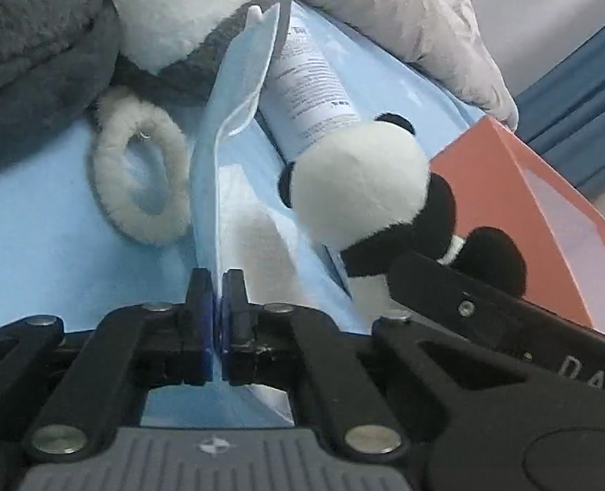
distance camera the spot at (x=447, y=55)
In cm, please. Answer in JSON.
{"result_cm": 64.9}
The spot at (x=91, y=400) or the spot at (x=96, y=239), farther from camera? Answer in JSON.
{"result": "spot at (x=96, y=239)"}
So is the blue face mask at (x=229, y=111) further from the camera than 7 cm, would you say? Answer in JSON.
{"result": true}
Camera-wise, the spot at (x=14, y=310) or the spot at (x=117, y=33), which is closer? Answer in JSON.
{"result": "spot at (x=14, y=310)"}
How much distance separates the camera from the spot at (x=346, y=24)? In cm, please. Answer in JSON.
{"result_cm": 56.8}
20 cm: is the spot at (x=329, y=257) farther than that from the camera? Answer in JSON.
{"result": true}
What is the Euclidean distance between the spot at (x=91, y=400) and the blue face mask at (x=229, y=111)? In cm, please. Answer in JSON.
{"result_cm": 10.5}
